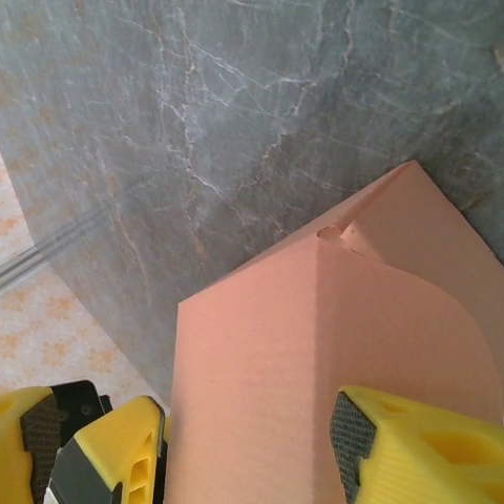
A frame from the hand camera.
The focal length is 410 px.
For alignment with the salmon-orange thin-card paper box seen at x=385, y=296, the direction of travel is right.
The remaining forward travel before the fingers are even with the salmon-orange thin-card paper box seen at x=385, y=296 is 19 mm.
